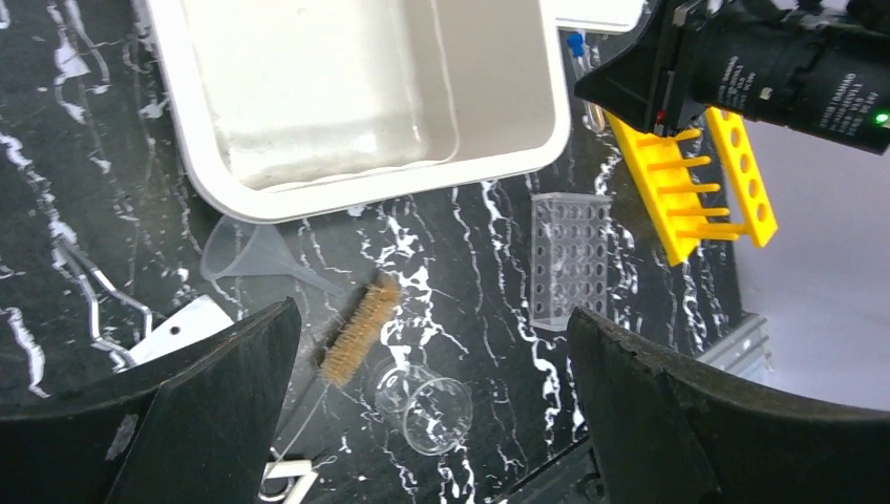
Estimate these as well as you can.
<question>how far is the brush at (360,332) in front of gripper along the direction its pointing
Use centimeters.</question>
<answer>About 9.8 centimeters along the axis.</answer>
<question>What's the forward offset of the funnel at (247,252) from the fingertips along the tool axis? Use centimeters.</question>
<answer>11.8 centimeters along the approach axis.</answer>
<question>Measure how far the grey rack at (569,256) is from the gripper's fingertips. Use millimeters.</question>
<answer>The fingertips are 362 millimeters from the grey rack at (569,256).</answer>
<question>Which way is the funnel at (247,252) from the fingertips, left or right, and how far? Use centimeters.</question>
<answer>Looks like 12.7 centimeters left.</answer>
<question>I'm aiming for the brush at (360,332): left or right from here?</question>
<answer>Left.</answer>
